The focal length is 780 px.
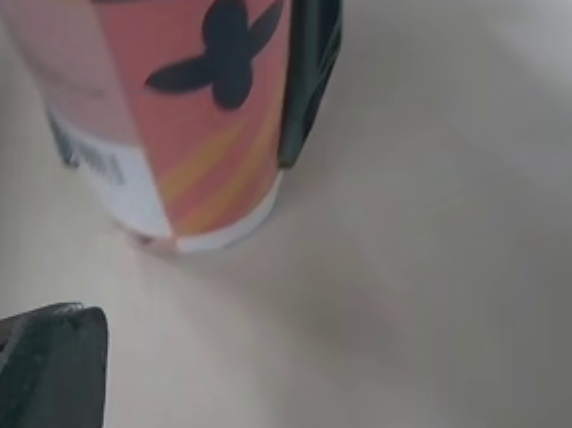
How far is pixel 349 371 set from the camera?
17.4cm

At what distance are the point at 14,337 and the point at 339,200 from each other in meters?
0.15

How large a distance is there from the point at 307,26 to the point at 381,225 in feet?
0.19

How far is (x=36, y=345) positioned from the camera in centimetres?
7.6

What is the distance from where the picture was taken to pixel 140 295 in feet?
0.63

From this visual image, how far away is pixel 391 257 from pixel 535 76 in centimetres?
9.3

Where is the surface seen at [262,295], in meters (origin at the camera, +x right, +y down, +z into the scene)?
(-0.006, 0.020, 0.193)

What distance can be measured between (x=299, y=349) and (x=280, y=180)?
0.05 meters

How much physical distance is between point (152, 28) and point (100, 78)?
1.6cm

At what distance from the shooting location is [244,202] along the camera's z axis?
19.1 cm

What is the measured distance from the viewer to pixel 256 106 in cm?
16.7

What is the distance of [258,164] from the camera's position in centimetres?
18.4

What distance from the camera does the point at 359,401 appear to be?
168 mm

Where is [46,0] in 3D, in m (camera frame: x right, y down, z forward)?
(-0.040, -0.036, 0.133)

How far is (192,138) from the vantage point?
16.2 cm

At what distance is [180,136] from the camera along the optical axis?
162 mm

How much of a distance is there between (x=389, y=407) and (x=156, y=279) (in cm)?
6.8

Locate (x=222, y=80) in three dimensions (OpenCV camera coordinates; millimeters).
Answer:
(-12, -26, 154)
